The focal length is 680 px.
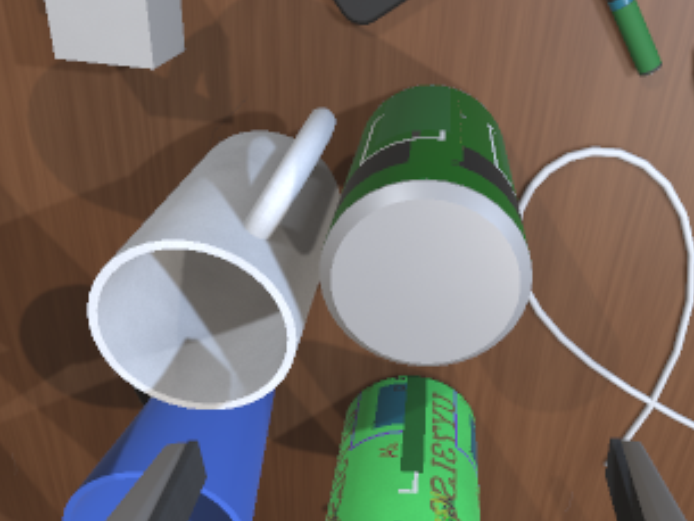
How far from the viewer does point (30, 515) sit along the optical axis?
1.506 feet

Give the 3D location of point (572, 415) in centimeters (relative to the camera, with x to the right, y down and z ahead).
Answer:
(13.0, 8.9, 37.5)

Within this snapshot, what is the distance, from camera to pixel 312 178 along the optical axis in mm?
302

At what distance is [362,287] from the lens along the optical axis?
0.211 meters

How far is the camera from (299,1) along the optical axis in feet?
0.963

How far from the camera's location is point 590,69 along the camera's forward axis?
0.287m

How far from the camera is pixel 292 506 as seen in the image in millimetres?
432

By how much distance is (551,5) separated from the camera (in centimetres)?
27.8

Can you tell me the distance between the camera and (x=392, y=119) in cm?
26.4
